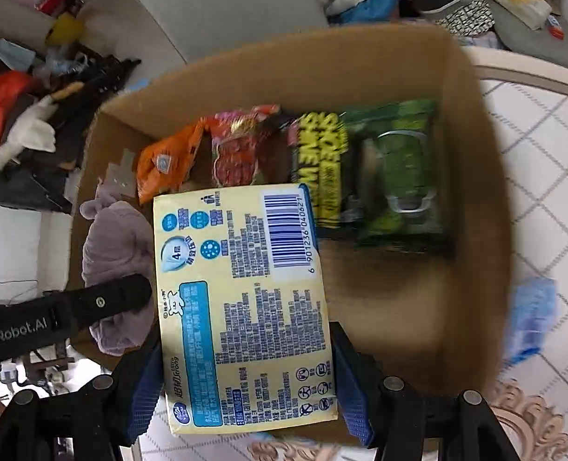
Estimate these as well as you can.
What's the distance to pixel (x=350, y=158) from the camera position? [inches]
9 inches
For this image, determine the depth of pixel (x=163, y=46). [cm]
142 centimetres
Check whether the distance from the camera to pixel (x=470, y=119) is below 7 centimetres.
no
